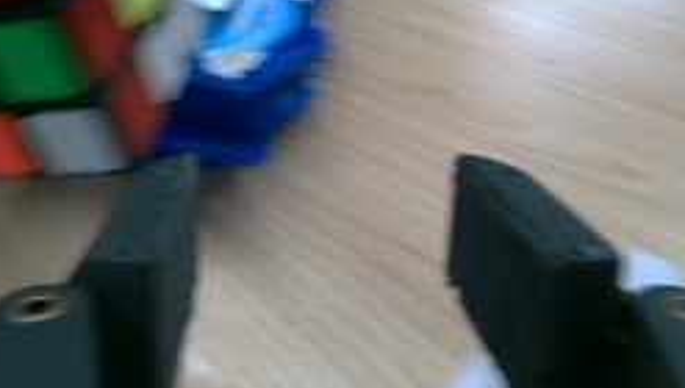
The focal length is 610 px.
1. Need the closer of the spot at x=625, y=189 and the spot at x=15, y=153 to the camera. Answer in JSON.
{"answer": "spot at x=15, y=153"}
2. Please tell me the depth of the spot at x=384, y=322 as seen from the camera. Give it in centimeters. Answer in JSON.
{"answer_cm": 19.2}
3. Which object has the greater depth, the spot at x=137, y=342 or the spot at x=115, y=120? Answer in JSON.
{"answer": "spot at x=115, y=120"}
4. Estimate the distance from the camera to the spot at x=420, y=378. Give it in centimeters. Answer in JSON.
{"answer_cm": 17.8}
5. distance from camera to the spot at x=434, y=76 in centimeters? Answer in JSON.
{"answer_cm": 31.0}
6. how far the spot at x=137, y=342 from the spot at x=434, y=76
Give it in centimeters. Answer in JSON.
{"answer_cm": 26.3}
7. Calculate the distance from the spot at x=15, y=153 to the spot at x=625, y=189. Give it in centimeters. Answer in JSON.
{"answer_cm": 21.9}
